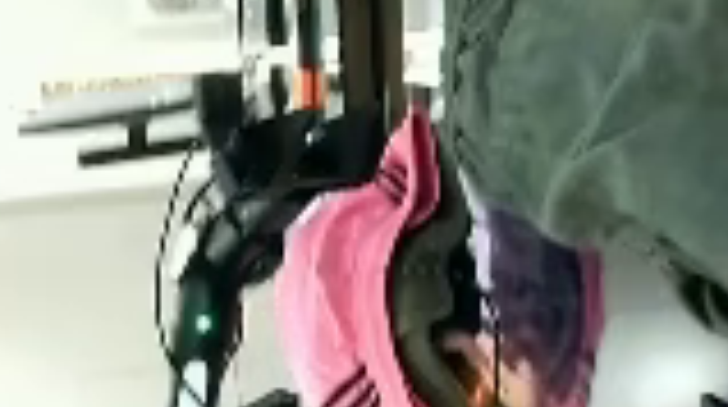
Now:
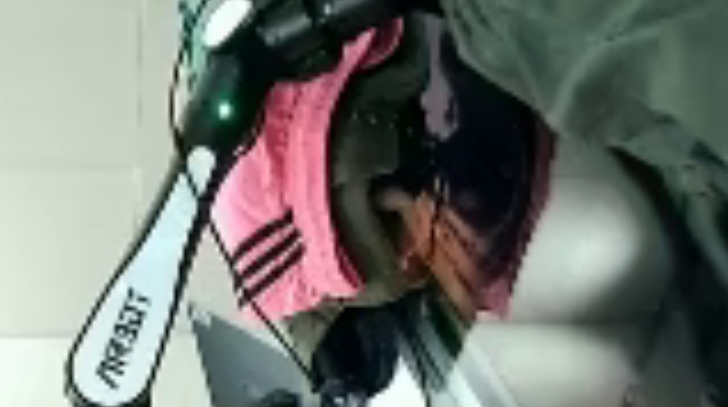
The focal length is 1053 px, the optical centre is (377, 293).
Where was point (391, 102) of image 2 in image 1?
[438, 253]
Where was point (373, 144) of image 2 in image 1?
[427, 292]
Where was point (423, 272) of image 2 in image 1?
[494, 404]
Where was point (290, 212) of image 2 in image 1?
[364, 367]
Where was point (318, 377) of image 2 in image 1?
out of view
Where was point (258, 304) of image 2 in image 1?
out of view
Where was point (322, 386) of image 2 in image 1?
out of view
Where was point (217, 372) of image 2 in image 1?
out of view
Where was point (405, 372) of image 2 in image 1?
out of view
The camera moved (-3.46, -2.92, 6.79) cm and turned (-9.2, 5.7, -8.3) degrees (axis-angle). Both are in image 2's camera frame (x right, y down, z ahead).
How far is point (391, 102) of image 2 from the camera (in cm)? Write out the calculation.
In image 1: (438, 253)
Lens distortion: small
Corrected for the turn = (438, 253) rotated by (9.2, -5.7, 8.3) degrees = (351, 84)
Parallax in x = 351 - 391 = -40 px
Pixels from centre = 351 - 377 = -26 px
Depth = (focal length * move right - pixels from centre * move ahead) / parallax = (1053 * (-3.46) - (-26) * 6.79) / (-40) = (-3643.38 - (-176.54)) / (-40) = -3466.84 / (-40) = 86.7 cm
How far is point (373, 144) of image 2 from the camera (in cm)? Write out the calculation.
In image 1: (427, 292)
Lens distortion: small
Corrected for the turn = (427, 292) rotated by (9.2, -5.7, 8.3) degrees = (334, 122)
Parallax in x = 334 - 373 = -39 px
Pixels from centre = 334 - 377 = -43 px
Depth = (focal length * move right - pixels from centre * move ahead) / parallax = (1053 * (-3.46) - (-43) * 6.79) / (-39) = (-3643.38 - (-291.97)) / (-39) = -3351.41 / (-39) = 85.9 cm
